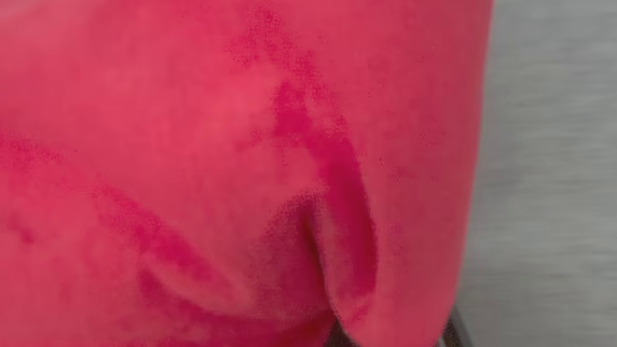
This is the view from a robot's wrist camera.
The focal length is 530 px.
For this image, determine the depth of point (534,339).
The estimated depth of point (534,339) from the camera is 114 millimeters.
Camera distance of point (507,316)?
The z-distance from the camera to point (507,316) is 116 millimeters.
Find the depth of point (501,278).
Seen from the camera, point (501,278) lies at a depth of 119 millimeters.
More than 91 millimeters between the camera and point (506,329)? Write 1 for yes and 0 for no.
1
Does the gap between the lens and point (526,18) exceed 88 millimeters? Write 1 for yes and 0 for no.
1
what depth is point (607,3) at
The range from the camera to point (607,3) is 132 millimeters.
